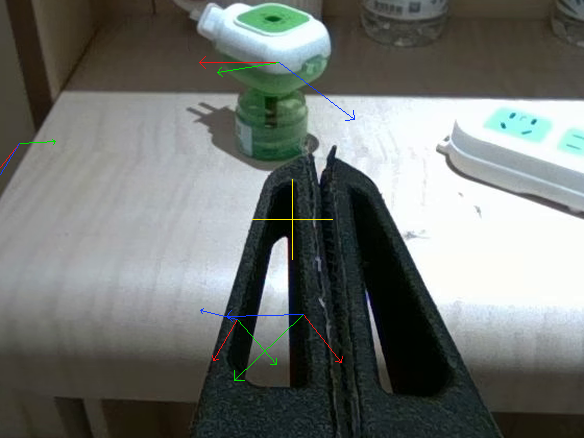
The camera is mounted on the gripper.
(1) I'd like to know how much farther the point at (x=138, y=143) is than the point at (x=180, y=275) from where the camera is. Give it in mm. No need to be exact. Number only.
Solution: 92
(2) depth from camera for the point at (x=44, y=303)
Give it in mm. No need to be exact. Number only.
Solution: 334
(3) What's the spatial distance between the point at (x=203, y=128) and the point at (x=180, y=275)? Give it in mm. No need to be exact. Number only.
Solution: 139
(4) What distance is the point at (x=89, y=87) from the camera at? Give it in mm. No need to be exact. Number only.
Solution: 487
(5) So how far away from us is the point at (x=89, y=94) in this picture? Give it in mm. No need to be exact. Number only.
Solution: 478
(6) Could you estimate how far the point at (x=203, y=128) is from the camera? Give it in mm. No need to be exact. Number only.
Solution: 443
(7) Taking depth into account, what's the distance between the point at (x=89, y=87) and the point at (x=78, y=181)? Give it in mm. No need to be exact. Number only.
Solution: 122
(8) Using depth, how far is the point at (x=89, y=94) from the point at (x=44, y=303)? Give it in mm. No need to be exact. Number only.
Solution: 197
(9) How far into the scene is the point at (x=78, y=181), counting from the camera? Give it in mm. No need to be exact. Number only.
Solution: 393
